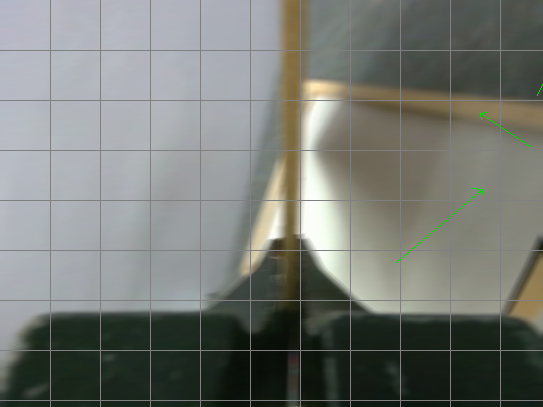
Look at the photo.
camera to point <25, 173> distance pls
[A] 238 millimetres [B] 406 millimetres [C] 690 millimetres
C
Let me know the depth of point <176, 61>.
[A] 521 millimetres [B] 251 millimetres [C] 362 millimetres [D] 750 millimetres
D
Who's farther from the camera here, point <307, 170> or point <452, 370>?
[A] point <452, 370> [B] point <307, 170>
B
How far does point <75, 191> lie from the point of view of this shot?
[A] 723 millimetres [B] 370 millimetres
A
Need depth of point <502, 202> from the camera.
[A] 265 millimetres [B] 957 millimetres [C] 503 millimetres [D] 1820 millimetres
A
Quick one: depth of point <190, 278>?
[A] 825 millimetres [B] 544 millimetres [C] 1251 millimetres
A
